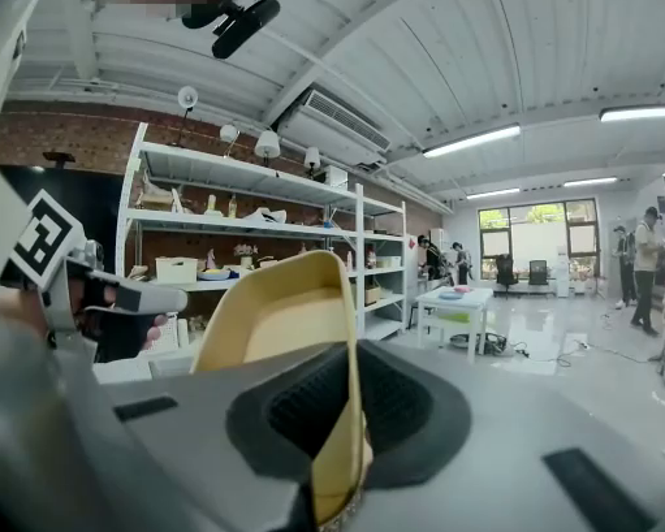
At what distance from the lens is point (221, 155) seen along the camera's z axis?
1681 millimetres

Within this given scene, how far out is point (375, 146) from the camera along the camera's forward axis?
2.208m

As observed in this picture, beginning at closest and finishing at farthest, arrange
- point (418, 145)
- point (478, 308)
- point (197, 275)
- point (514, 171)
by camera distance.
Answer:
1. point (197, 275)
2. point (478, 308)
3. point (418, 145)
4. point (514, 171)

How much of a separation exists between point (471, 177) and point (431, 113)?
248.0cm

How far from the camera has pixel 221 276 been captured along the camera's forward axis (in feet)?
4.124

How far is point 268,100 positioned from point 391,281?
2.914 meters

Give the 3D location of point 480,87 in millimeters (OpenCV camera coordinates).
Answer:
(1503, -1810, 1186)

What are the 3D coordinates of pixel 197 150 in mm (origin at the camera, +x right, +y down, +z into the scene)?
(-1341, -1074, 1520)

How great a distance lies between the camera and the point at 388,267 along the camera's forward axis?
252.1cm

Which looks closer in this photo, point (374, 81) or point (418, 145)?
point (374, 81)

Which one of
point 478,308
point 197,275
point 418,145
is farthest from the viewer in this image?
point 418,145

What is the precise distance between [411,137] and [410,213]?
7.659ft

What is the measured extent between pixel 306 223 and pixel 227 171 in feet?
3.903

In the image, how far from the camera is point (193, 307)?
1603 mm

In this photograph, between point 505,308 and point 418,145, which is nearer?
point 418,145

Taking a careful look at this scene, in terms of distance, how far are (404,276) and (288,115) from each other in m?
2.581

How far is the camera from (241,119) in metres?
1.633

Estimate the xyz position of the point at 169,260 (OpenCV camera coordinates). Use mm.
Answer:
(-933, -8, 968)

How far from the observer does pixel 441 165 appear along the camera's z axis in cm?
315.4

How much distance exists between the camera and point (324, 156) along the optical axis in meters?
2.418

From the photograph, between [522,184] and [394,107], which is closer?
[394,107]

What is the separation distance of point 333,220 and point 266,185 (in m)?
1.145

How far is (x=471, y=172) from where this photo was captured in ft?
10.679
